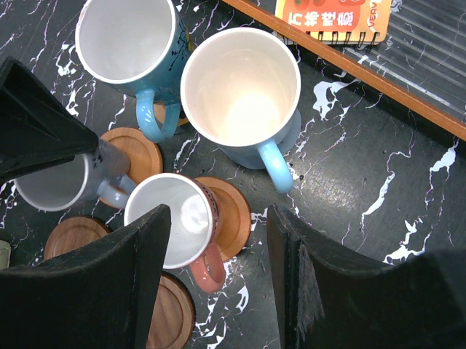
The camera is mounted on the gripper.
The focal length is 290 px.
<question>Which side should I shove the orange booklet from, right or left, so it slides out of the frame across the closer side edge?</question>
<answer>Left</answer>
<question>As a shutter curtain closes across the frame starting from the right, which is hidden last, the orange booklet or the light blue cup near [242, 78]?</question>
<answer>The light blue cup</answer>
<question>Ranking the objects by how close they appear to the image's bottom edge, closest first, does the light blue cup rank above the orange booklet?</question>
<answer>Yes</answer>
